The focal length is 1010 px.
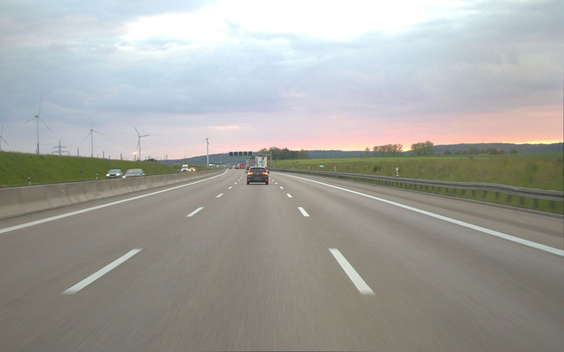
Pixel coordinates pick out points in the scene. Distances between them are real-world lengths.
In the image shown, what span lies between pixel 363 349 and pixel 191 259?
28.0 feet

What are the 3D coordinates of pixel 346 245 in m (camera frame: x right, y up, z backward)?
(1.30, -1.41, -19.62)

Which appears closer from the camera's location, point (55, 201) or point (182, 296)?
point (182, 296)

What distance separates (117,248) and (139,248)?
427mm

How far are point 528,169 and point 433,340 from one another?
3959 centimetres

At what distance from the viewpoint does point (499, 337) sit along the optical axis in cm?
904

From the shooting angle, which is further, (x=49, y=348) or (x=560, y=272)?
(x=560, y=272)

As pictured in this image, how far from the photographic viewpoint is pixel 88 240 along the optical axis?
66.6 feet

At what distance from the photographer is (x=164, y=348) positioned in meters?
8.50

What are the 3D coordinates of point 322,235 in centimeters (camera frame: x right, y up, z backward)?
(95, -138, -2229)

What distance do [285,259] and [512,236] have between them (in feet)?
23.9

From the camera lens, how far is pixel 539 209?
33.1m

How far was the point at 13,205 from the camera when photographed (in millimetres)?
27838

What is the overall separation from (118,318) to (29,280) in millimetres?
3679

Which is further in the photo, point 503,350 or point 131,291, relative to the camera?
point 131,291

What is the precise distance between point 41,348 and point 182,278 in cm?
536

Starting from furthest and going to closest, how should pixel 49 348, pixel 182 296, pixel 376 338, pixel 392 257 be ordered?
pixel 392 257 > pixel 182 296 > pixel 376 338 > pixel 49 348

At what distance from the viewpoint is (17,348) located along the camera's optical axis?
8470 millimetres

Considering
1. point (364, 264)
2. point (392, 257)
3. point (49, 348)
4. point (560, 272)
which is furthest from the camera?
point (392, 257)

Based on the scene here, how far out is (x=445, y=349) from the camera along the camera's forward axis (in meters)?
8.40

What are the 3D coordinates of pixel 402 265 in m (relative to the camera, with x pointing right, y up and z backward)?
(1.89, -1.44, -15.60)

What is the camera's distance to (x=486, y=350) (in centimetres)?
846

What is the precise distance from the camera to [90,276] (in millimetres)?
13935
